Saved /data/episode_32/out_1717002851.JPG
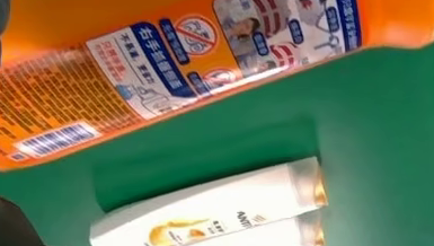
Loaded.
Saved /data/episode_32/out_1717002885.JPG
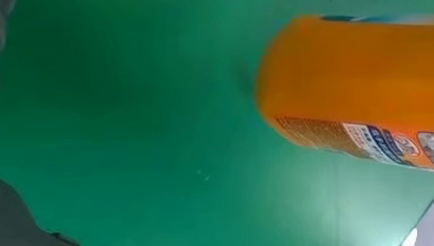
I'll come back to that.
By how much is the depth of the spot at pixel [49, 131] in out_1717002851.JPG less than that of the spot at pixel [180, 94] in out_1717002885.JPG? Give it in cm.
13.2 centimeters
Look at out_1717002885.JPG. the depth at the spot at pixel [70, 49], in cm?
29.5 centimeters
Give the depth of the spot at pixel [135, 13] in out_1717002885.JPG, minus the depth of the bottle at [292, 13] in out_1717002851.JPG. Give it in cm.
12.4 centimeters
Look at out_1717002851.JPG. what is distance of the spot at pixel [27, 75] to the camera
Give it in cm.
20.1 centimeters
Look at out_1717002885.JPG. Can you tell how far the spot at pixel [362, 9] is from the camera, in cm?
45.5 centimeters
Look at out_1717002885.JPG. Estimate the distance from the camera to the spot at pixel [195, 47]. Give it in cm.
34.9 centimeters
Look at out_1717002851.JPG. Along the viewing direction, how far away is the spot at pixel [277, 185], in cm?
36.8 centimeters
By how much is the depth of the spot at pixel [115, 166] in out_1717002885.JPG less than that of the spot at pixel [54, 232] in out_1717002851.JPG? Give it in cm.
13.5 centimeters
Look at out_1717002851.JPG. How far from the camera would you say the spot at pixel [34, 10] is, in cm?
18.6 centimeters
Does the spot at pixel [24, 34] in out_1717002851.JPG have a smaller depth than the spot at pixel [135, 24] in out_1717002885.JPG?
yes
